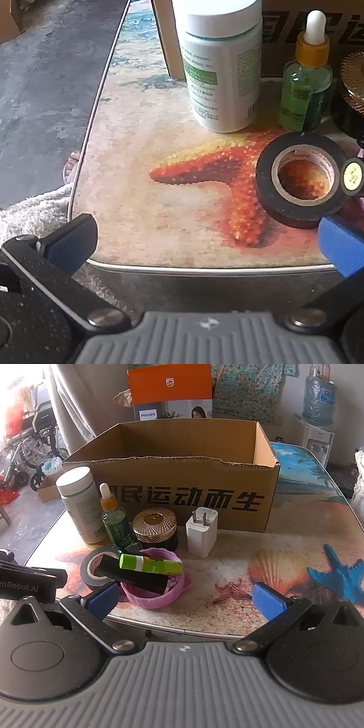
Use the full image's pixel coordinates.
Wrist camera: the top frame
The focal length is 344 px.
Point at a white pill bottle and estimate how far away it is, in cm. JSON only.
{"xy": [222, 53], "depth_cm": 19.7}
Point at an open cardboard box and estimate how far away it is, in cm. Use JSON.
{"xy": [334, 26], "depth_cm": 23.7}
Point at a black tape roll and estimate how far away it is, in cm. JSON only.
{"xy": [300, 180], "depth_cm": 23.4}
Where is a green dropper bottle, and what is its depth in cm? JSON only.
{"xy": [306, 85], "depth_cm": 21.5}
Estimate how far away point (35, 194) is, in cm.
80.6
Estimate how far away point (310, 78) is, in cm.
21.2
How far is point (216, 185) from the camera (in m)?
0.241
